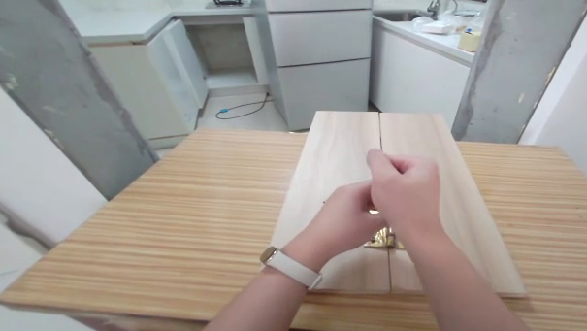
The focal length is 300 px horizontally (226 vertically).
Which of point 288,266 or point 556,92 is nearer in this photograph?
point 288,266

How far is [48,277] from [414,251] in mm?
497

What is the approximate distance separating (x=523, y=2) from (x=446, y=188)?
58.6 centimetres

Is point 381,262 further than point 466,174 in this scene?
No

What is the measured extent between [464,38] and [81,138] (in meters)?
1.132

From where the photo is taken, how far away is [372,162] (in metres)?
0.295

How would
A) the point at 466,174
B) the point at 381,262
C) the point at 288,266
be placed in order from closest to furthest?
the point at 288,266, the point at 381,262, the point at 466,174

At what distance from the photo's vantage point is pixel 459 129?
0.928m

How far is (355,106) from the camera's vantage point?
1790 mm

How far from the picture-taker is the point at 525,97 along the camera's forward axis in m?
0.620

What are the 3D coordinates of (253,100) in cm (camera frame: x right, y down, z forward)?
(-30.4, -68.3, 243.2)

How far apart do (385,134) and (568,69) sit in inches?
17.54

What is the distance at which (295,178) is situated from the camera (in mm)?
590

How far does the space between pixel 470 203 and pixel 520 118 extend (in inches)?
16.77

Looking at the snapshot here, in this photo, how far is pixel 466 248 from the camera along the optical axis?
1.362 ft

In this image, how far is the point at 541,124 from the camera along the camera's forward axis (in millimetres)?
636

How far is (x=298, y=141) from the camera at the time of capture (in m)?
0.698

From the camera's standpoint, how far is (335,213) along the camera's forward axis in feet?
1.132

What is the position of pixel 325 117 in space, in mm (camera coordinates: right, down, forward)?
(81, -163, 767)

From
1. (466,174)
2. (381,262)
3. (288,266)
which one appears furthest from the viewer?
(466,174)

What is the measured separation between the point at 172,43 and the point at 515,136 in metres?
1.882

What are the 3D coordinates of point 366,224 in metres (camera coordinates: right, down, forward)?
(0.080, 0.084, 0.337)
